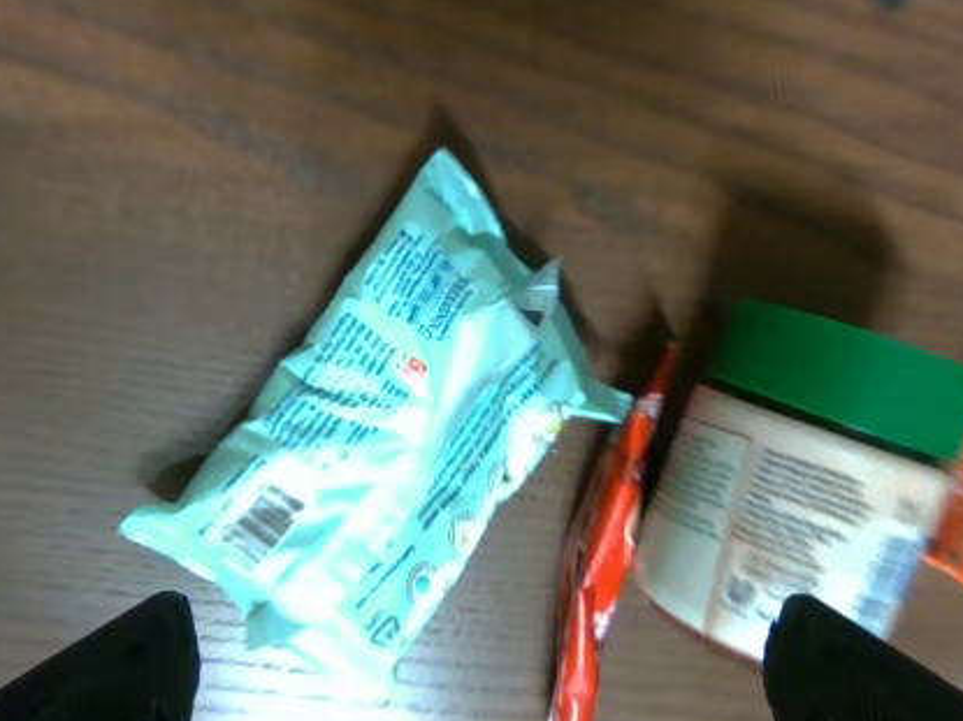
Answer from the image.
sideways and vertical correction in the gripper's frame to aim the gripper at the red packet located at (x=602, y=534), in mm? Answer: The sideways and vertical offset from the gripper's axis to the red packet located at (x=602, y=534) is 36 mm to the right and 61 mm down.
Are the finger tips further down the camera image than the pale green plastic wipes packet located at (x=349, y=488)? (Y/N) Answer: Y.
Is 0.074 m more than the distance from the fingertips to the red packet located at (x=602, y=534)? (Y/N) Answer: N
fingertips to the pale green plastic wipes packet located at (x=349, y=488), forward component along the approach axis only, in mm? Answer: 90 mm or so.
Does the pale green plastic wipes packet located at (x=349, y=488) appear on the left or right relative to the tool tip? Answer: My answer: left.
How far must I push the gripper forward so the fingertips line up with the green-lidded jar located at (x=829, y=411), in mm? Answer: 78 mm along the approach axis.
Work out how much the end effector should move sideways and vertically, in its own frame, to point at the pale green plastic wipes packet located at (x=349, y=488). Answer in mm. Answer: It's 32 mm to the left and 41 mm down.
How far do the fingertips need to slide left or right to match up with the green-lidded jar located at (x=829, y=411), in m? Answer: Roughly 0.080 m to the right.
